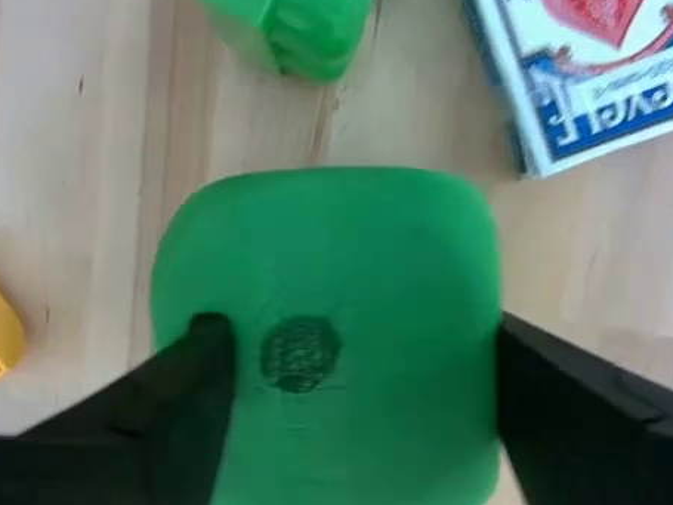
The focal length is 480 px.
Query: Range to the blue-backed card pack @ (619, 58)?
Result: Depth: 12.6cm.
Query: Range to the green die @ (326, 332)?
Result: Depth: 8.7cm.
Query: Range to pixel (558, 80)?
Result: Depth: 12.9cm.
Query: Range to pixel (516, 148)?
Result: Depth: 14.5cm.
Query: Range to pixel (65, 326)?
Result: Depth: 17.6cm.
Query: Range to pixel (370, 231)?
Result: Depth: 8.6cm.
